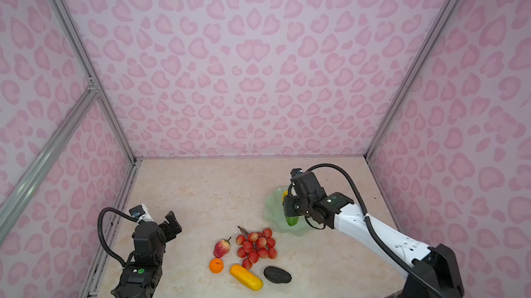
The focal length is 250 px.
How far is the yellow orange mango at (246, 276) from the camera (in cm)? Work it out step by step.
Edges: (231, 266), (262, 287)
Real size ≈ 12.5 cm
Apparent size = √((262 - 231)² + (287 - 266)²) = 37 px
Distance from the camera = focal length · real size / apparent size = 250 · 12.5 / 37 = 84.5 cm
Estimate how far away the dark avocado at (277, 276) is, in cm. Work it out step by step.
Edges: (264, 270), (290, 281)
Real size ≈ 9.3 cm
Apparent size = √((290 - 264)² + (281 - 270)²) = 28 px
Distance from the camera = focal length · real size / apparent size = 250 · 9.3 / 28 = 83.0 cm
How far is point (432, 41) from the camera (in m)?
0.829
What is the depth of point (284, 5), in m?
0.791
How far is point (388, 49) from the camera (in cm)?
88.6
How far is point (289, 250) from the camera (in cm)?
92.5
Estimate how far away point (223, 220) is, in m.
1.012
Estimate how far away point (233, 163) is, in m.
1.211
